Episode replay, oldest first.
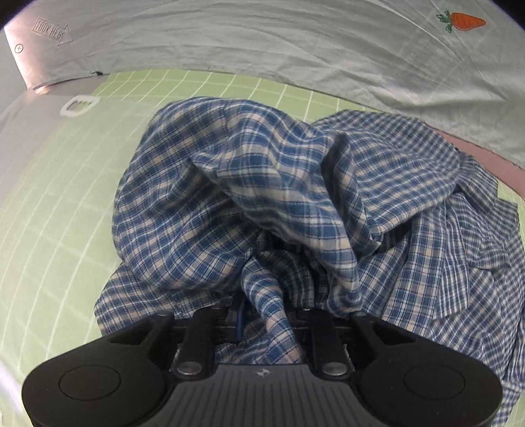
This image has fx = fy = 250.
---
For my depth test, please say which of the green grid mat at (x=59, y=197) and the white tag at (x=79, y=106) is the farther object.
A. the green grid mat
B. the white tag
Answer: B
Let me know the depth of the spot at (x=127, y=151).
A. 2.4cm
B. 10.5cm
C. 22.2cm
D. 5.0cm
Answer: C
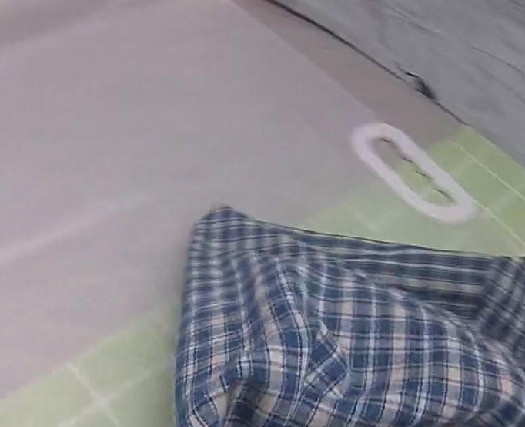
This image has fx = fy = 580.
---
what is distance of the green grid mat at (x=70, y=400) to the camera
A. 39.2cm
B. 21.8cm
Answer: B
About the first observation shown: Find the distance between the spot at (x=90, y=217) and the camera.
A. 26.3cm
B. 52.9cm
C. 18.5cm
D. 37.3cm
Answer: C
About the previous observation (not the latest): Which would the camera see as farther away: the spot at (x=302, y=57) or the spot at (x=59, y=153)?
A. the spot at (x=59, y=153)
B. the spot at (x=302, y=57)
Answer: B
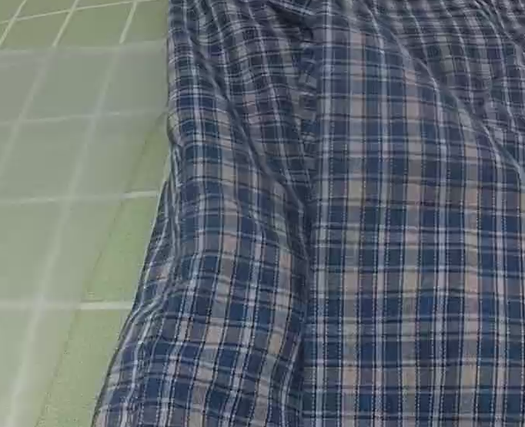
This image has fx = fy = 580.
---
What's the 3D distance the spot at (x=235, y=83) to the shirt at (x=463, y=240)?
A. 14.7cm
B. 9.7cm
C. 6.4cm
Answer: B
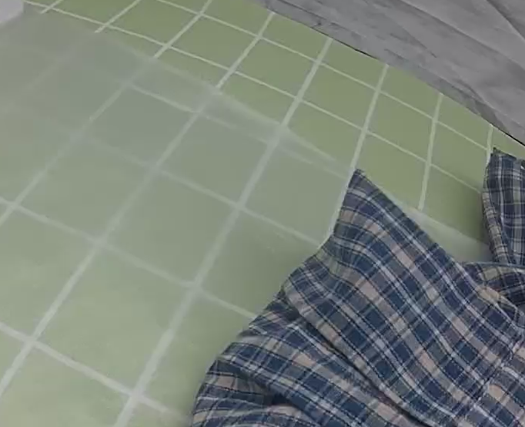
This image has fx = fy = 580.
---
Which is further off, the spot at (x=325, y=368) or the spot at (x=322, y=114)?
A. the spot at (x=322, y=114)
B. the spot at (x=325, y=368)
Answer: A
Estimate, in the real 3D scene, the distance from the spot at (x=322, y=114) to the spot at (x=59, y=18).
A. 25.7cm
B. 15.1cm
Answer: B
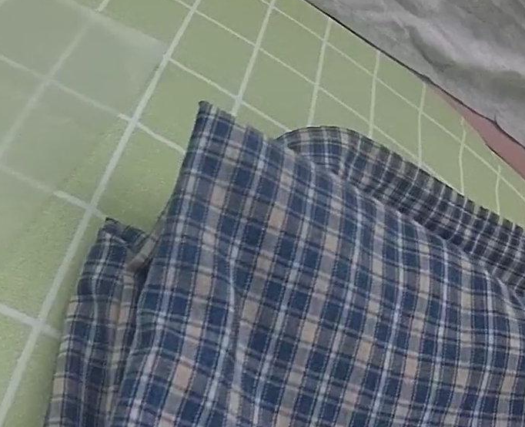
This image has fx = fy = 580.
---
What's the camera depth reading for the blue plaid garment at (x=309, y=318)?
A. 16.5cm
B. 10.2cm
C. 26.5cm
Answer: A
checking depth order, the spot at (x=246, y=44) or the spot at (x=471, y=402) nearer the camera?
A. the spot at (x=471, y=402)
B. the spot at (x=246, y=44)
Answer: A
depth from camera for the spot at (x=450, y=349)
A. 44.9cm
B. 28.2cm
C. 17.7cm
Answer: C
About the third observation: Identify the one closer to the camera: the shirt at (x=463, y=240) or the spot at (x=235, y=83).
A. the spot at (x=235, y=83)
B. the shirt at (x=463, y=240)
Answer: B
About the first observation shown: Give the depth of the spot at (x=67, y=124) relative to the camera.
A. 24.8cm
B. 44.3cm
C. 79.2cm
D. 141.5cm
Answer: A
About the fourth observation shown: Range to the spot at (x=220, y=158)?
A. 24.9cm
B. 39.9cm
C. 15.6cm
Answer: A
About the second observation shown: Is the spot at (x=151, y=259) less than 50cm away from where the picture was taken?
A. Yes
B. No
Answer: A
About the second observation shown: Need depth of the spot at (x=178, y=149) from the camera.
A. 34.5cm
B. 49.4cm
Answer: A
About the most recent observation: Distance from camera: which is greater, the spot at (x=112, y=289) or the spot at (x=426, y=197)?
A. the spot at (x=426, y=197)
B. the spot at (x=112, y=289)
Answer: A
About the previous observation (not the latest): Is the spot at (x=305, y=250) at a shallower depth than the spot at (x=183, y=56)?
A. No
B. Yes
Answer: B
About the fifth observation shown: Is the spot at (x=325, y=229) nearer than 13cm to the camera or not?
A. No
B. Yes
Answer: A
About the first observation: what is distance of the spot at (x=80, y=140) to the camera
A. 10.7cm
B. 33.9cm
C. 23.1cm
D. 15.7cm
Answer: C
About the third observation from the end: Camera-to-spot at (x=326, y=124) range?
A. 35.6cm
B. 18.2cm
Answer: B
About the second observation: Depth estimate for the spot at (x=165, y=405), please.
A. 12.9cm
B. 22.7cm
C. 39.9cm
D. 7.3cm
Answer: B
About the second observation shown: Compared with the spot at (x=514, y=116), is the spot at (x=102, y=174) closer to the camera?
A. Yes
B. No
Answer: A
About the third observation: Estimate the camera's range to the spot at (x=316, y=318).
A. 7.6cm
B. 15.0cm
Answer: B
